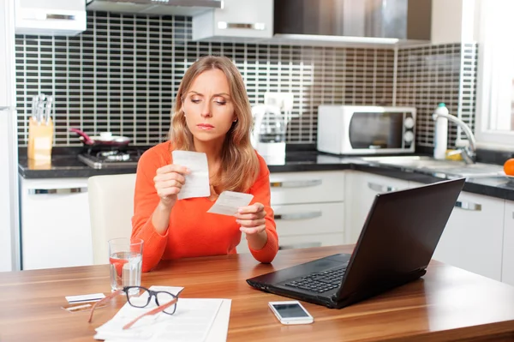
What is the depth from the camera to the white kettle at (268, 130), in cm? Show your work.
Edges: (269, 104), (268, 164)
Physical span parallel to the image plane: about 34.1 cm
Span in pixels = sqrt((269 - 268)^2 + (164 - 104)^2) = 60 px
Focal length: about 680 px
Distance from the camera = focal length * physical span / span in pixels = 680 * 34.1 / 60 = 386.5 cm
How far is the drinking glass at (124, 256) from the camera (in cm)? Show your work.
Edges: (119, 238), (121, 288)
Physical span parallel to the image plane: about 11.2 cm
Span in pixels = sqrt((121 - 119)^2 + (288 - 238)^2) = 50 px
Distance from the camera = focal length * physical span / span in pixels = 680 * 11.2 / 50 = 152.3 cm
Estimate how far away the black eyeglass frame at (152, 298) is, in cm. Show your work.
Edges: (122, 290), (179, 293)
Physical span parallel to the image plane: about 11.7 cm
Span in pixels = sqrt((179 - 122)^2 + (293 - 290)^2) = 57 px
Distance from the camera = focal length * physical span / span in pixels = 680 * 11.7 / 57 = 139.6 cm
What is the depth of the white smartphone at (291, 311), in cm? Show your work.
Edges: (268, 302), (313, 321)
Physical span parallel to the image plane: about 9.9 cm
Span in pixels = sqrt((313 - 268)^2 + (321 - 302)^2) = 49 px
Distance from the camera = focal length * physical span / span in pixels = 680 * 9.9 / 49 = 137.4 cm
